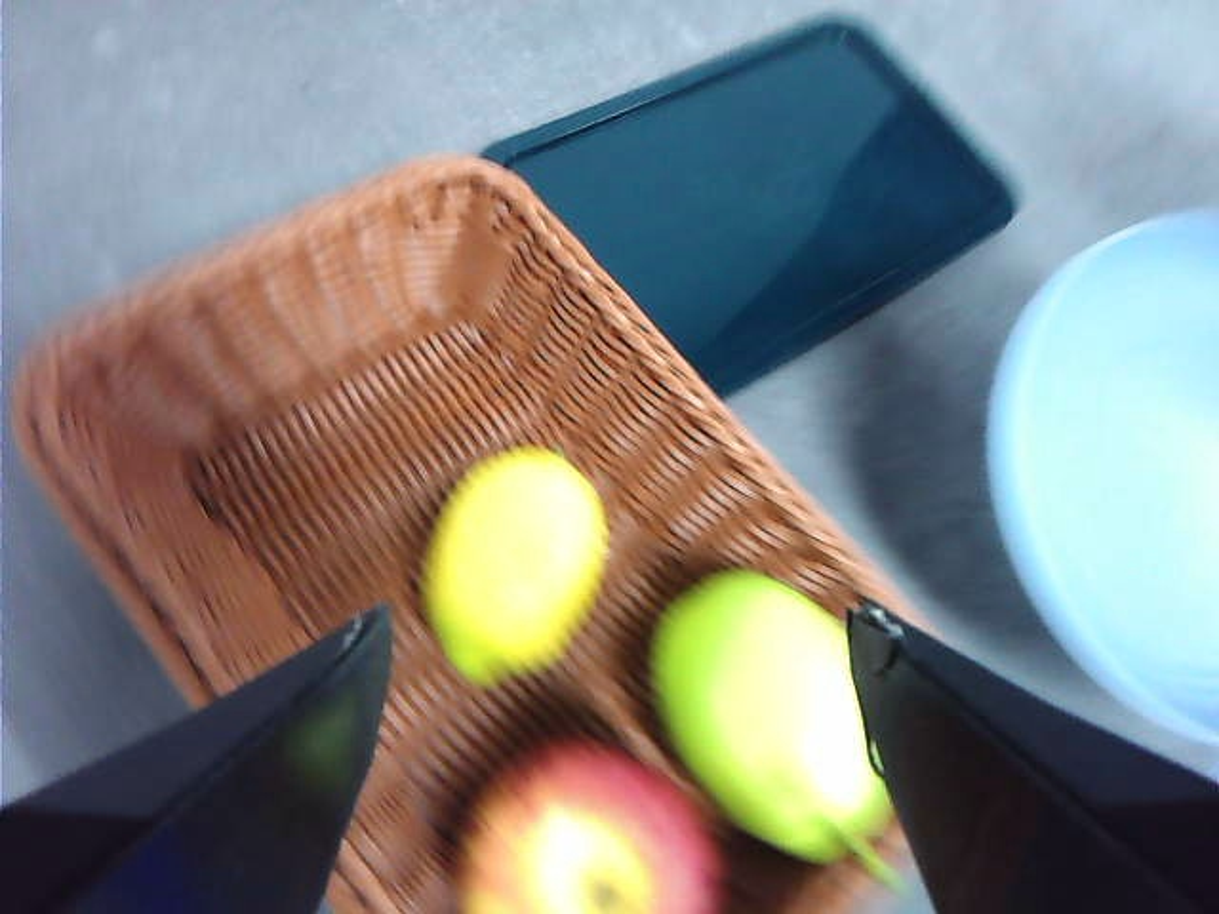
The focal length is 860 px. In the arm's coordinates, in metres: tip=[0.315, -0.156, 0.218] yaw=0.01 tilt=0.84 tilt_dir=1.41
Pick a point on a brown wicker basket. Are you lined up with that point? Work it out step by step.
Brown wicker basket: at (288, 343)
Where the gripper would land if it went straight down: (536, 758)
Error right in the picture ≈ -0.100 m
Error up in the picture ≈ 0.157 m
Picture right, in the arm's axes = (cos(yaw), sin(yaw)) = (cos(0.01), sin(0.01)) = (1.000, 0.010)
Picture up, in the arm's axes = (-sin(yaw), cos(yaw)) = (-0.010, 1.000)
Move = error right × picture right + error up × picture up = -0.100 × (1.000, 0.010) + 0.157 × (-0.010, 1.000) = (-0.102, 0.156) m
Goal = tip + move = (0.315, -0.156) + (-0.102, 0.156) = (0.213, 0.000) m
Length of the move = √((-0.102)² + 0.156²) = 0.186 m
Lined up (within 0.02 m)? 0.186 ≥ 0.02, so no
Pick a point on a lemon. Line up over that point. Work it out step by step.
Lemon: at (517, 560)
Where the gripper would land if it went straight down: (536, 758)
Error right in the picture ≈ -0.009 m
Error up in the picture ≈ 0.062 m
Picture right, in the arm's axes = (cos(yaw), sin(yaw)) = (cos(0.01), sin(0.01)) = (1.000, 0.010)
Picture up, in the arm's axes = (-sin(yaw), cos(yaw)) = (-0.010, 1.000)
Move = error right × picture right + error up × picture up = -0.009 × (1.000, 0.010) + 0.062 × (-0.010, 1.000) = (-0.010, 0.062) m
Goal = tip + move = (0.315, -0.156) + (-0.010, 0.062) = (0.305, -0.094) m
Length of the move = √((-0.010)² + 0.062²) = 0.063 m
Lined up before the move (within 0.02 m)? 0.063 ≥ 0.02, so no
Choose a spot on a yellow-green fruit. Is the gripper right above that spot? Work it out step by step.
Yellow-green fruit: at (772, 715)
Where the gripper would land if it went straight down: (536, 758)
Error right in the picture ≈ 0.069 m
Error up in the picture ≈ 0.012 m
Picture right, in the arm's axes = (cos(yaw), sin(yaw)) = (cos(0.01), sin(0.01)) = (1.000, 0.010)
Picture up, in the arm's axes = (-sin(yaw), cos(yaw)) = (-0.010, 1.000)
Move = error right × picture right + error up × picture up = 0.069 × (1.000, 0.010) + 0.012 × (-0.010, 1.000) = (0.069, 0.013) m
Goal = tip + move = (0.315, -0.156) + (0.069, 0.013) = (0.384, -0.143) m
Length of the move = √(0.069² + 0.013²) = 0.070 m
Lined up (within 0.02 m)? 0.070 ≥ 0.02, so no
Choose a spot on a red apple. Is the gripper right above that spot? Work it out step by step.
Red apple: at (581, 846)
Where the gripper would land if it went straight down: (536, 758)
Error right in the picture ≈ 0.013 m
Error up in the picture ≈ -0.023 m
Picture right, in the arm's axes = (cos(yaw), sin(yaw)) = (cos(0.01), sin(0.01)) = (1.000, 0.010)
Picture up, in the arm's axes = (-sin(yaw), cos(yaw)) = (-0.010, 1.000)
Move = error right × picture right + error up × picture up = 0.013 × (1.000, 0.010) + (-0.023) × (-0.010, 1.000) = (0.013, -0.023) m
Goal = tip + move = (0.315, -0.156) + (0.013, -0.023) = (0.328, -0.179) m
Length of the move = √(0.013² + (-0.023)²) = 0.026 m
Lined up (within 0.02 m)? 0.026 ≥ 0.02, so no
